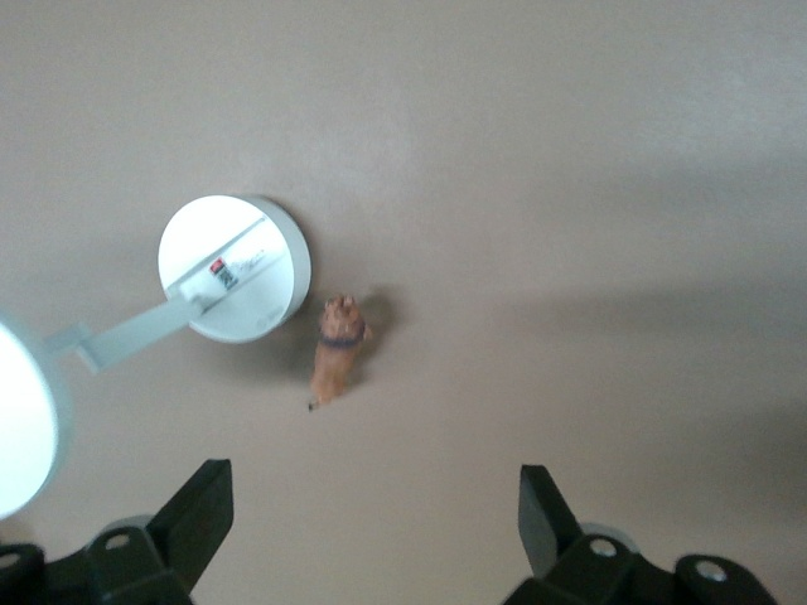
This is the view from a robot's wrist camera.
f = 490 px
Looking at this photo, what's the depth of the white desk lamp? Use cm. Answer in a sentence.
The range from the camera to the white desk lamp is 39.5 centimeters.
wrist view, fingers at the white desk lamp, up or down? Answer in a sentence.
Going by the hand-eye camera, the hand must shift toward the white desk lamp up.
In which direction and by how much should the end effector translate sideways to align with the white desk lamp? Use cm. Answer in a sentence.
The side-to-side move that centers the gripper on the white desk lamp is 13.1 centimeters to the left.
